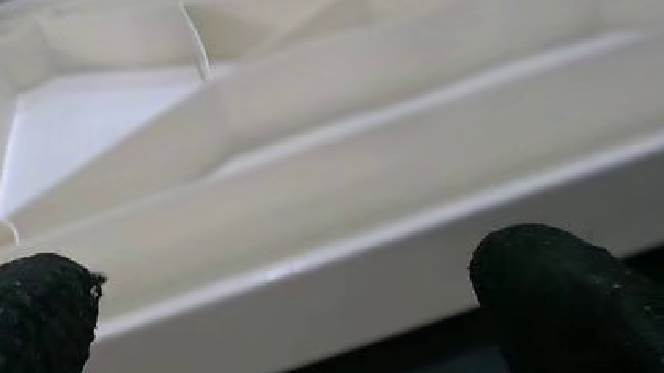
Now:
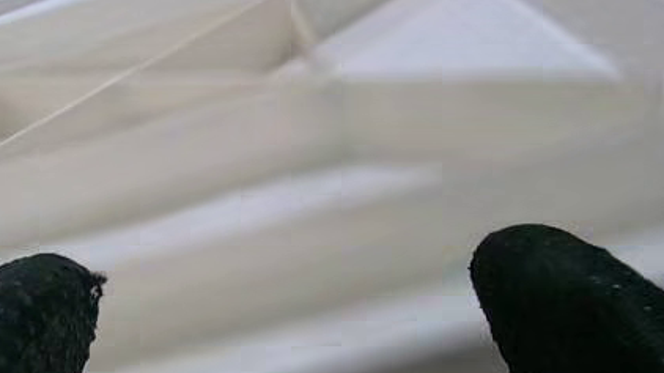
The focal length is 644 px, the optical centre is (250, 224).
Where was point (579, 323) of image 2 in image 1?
on the gripper
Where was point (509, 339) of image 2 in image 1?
on the gripper
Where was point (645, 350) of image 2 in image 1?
on the gripper
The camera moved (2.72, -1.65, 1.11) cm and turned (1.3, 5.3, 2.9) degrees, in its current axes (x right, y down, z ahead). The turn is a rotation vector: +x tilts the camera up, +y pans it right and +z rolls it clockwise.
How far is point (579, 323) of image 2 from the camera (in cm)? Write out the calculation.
In image 1: it moves with the camera, so can't triangulate
Depth ≈ 7.5 cm
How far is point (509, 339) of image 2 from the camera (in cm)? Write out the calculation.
In image 1: it moves with the camera, so can't triangulate
Depth ≈ 9.1 cm
